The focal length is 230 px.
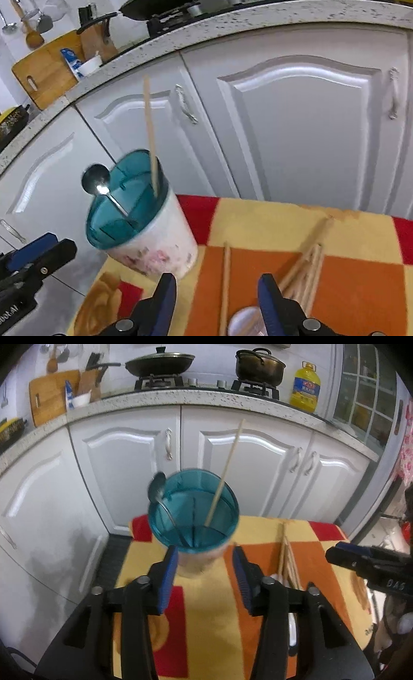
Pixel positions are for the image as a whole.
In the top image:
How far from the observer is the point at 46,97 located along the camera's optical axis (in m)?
0.823

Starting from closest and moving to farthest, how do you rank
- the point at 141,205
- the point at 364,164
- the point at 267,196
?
the point at 141,205 → the point at 364,164 → the point at 267,196

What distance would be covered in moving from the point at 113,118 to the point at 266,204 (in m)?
0.561

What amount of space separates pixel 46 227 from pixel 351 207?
913 mm

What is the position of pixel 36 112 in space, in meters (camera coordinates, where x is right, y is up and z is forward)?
(-0.769, 0.303, 0.852)

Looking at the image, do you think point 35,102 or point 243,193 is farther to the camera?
point 35,102

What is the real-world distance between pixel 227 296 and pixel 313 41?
1.390 ft

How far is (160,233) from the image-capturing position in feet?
0.772

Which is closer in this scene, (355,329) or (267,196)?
(355,329)

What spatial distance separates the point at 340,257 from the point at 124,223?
0.277 meters

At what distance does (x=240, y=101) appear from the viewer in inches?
19.56

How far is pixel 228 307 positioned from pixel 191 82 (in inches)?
17.87

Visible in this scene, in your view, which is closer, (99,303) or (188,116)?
(99,303)

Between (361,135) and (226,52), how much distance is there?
0.319 meters

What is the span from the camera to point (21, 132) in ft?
1.703

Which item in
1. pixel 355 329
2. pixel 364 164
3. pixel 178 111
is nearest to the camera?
pixel 355 329

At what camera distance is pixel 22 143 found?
1.716 feet

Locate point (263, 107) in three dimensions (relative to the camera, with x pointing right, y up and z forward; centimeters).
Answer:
(11.9, 13.2, 48.5)

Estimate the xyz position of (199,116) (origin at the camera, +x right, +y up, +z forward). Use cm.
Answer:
(-1.7, 12.8, 56.6)

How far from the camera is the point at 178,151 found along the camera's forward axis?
2.246ft

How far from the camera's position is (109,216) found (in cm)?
29.0

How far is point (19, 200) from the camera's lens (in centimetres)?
52.7

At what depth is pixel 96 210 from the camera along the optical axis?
28.2 cm
